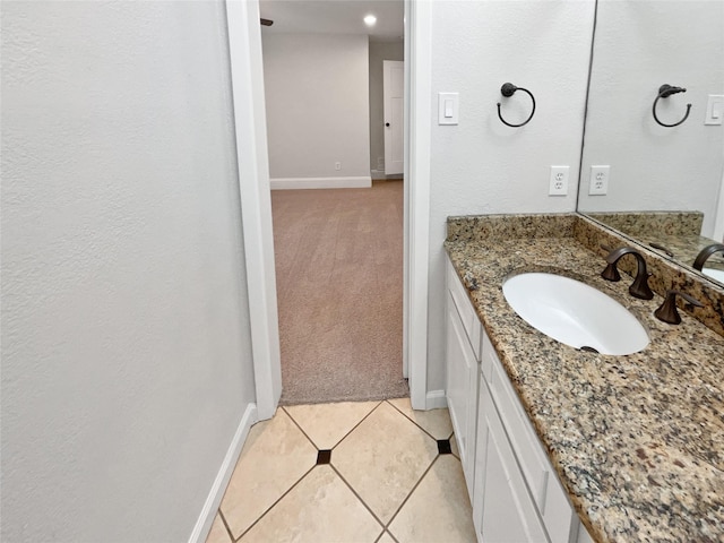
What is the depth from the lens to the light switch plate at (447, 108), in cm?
159.0
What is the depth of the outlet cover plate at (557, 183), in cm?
169.0
